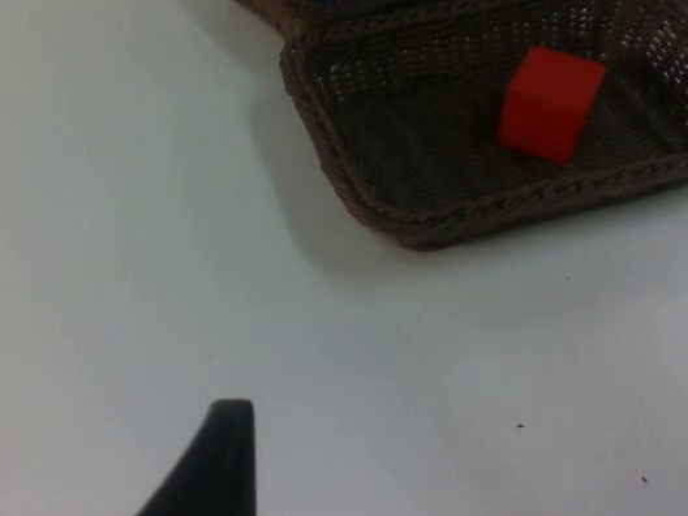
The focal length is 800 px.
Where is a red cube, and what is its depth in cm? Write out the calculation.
Location: (553, 89)
Opposite edges: (532, 154), (566, 53)
Size in the image = sqrt((566 - 532)**2 + (154 - 53)**2) = 107 px
Actual size ~ 6.8 cm
Depth = focal length * actual size / size in the image = 800 * 6.8 / 107 = 50.8 cm
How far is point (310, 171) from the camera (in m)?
0.555
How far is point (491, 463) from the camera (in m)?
0.416
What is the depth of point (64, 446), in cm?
42.7
